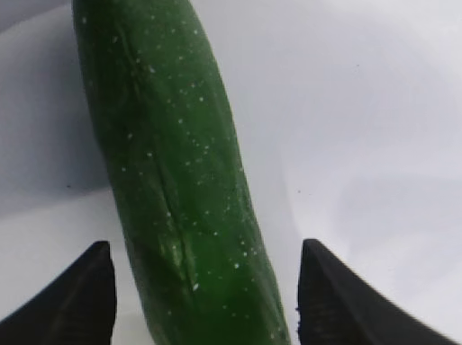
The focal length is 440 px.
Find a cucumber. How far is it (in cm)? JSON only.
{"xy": [177, 202], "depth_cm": 11.5}
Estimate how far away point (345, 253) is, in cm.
18.1
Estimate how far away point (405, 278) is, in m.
0.185
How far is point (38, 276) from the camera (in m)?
0.152
